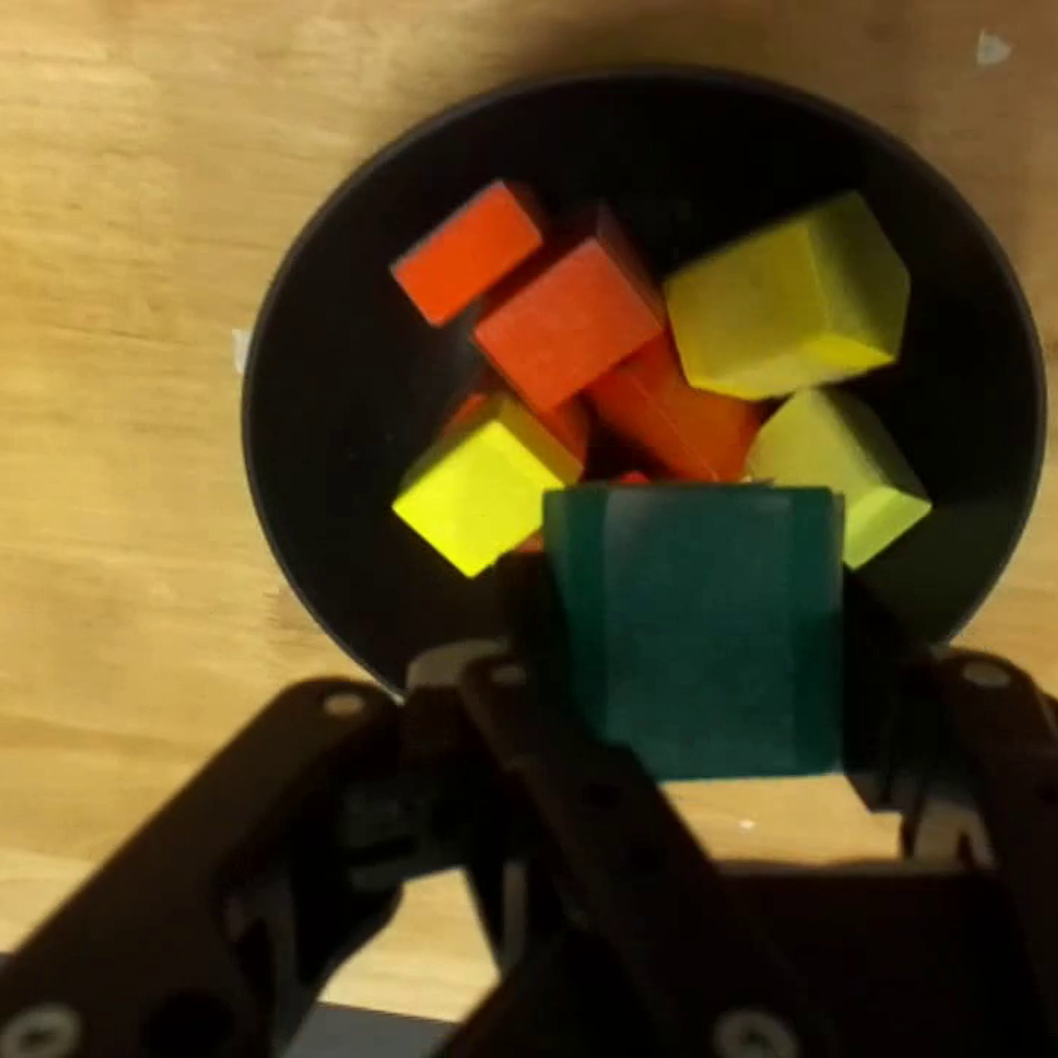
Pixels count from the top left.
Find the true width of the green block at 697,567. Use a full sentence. Side to side, the width of the green block at 697,567 is about 3.6 cm.
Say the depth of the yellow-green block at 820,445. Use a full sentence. The camera sees the yellow-green block at 820,445 at a depth of 24.9 cm.
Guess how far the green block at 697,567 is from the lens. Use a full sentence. The camera is separated from the green block at 697,567 by 14.0 cm.
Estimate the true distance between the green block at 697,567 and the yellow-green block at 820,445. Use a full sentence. The Euclidean distance from the green block at 697,567 to the yellow-green block at 820,445 measures 12.2 cm.
